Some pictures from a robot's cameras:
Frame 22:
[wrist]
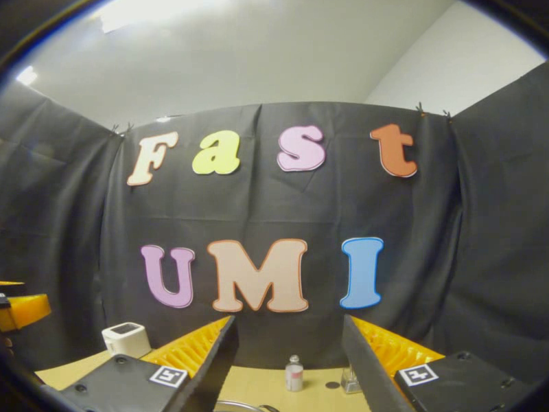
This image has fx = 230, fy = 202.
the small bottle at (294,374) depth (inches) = 20.5
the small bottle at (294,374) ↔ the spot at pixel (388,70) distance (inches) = 102.9
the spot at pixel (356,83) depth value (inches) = 74.3
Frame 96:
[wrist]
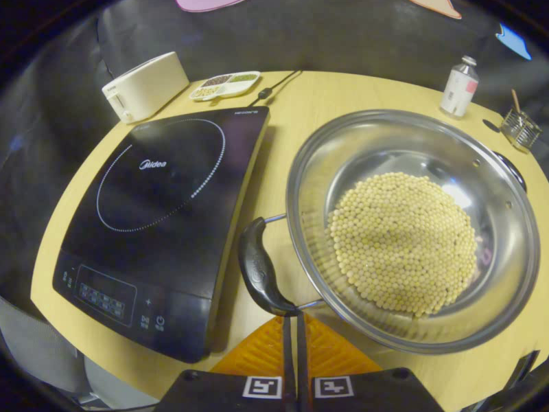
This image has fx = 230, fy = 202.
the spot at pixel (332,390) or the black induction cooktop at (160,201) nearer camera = spot at pixel (332,390)
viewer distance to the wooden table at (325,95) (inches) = 15.8
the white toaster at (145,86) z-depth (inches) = 14.6
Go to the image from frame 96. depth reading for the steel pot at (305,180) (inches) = 7.6
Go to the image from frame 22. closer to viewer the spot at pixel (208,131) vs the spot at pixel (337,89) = spot at pixel (208,131)
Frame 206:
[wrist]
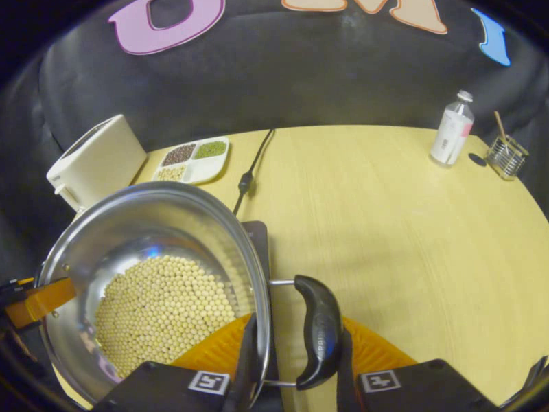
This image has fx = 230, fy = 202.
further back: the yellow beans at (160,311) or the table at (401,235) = table
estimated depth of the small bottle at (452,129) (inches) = 11.5
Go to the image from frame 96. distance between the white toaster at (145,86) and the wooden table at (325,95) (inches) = 16.0
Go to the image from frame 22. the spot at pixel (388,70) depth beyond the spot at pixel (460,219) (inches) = 35.4
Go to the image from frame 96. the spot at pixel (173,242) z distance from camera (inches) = 7.4
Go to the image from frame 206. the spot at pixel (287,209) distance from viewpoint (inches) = 12.8
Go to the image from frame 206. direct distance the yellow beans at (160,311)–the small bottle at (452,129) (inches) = 21.8
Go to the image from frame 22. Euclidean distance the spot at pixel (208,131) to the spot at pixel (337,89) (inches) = 70.8
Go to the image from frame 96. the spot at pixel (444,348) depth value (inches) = 3.3
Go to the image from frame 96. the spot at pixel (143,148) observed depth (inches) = 11.0
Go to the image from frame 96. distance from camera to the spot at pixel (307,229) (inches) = 7.0
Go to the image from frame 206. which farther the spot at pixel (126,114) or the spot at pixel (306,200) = spot at pixel (126,114)
